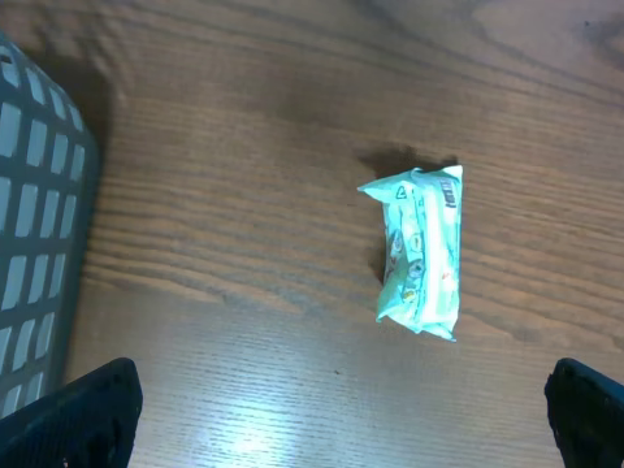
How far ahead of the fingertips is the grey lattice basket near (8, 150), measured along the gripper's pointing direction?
Only counting the approach direction, the grey lattice basket near (8, 150) is forward of the fingertip plane by 115 mm.
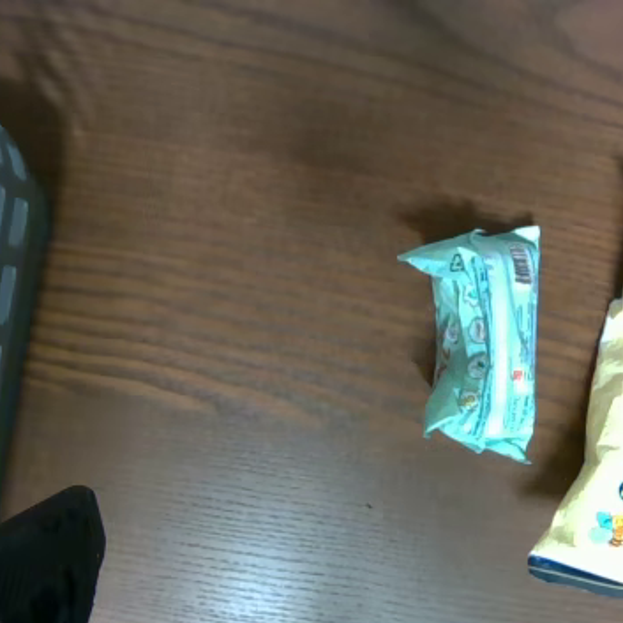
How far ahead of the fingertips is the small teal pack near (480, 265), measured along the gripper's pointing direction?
Only counting the approach direction, the small teal pack near (480, 265) is forward of the fingertip plane by 193 mm.
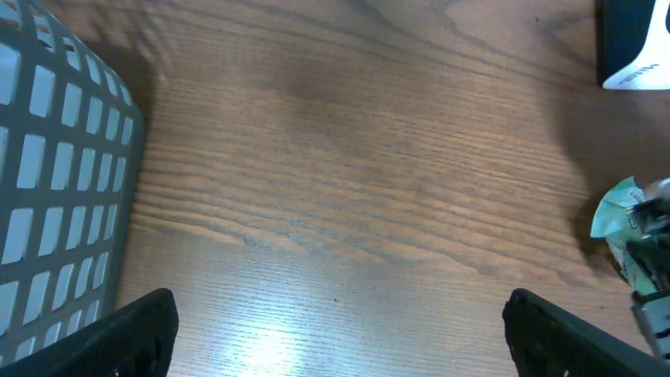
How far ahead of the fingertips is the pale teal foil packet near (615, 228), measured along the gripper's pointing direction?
Only counting the approach direction, the pale teal foil packet near (615, 228) is forward of the fingertip plane by 186 mm.
